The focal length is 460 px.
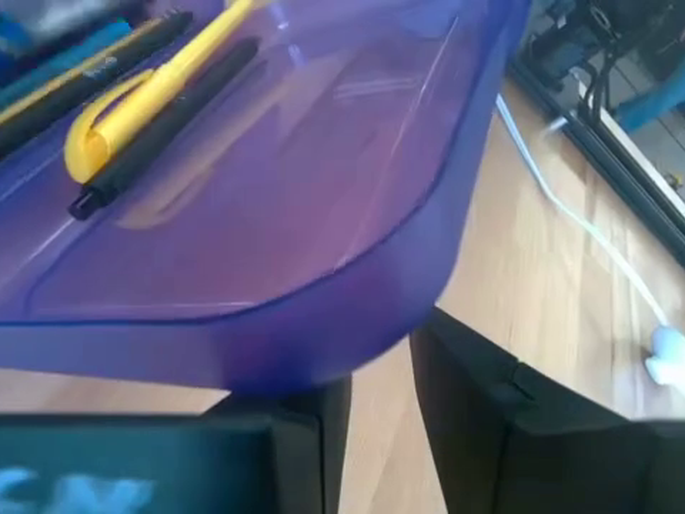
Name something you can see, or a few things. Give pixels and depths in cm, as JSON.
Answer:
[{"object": "yellow pen", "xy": [149, 93], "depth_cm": 17.8}]

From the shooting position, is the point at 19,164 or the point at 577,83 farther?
the point at 577,83

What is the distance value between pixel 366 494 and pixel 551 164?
0.410 m

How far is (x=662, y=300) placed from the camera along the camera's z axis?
1.745ft

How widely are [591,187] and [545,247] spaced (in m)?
0.178

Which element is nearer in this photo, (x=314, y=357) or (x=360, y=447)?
(x=314, y=357)

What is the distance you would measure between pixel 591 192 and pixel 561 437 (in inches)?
22.01

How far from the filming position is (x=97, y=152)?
16.1cm

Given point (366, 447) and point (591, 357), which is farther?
point (591, 357)

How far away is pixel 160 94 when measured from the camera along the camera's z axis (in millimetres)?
182

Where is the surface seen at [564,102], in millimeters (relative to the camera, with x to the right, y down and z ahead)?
(256, -179, 542)

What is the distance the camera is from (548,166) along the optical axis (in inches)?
19.41

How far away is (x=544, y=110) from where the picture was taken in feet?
1.790

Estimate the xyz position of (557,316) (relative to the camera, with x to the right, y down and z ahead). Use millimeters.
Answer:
(174, 48, 381)

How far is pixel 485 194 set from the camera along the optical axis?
0.391 meters

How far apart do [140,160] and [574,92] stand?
1.734ft

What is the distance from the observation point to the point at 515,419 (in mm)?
61

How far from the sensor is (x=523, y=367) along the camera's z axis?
7.7 centimetres
